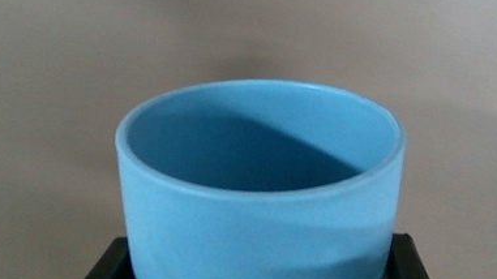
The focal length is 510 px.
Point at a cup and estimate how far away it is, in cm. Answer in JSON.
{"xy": [295, 256], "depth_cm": 11.3}
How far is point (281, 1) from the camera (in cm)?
25.2
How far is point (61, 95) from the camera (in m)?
0.283
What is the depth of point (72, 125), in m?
0.286
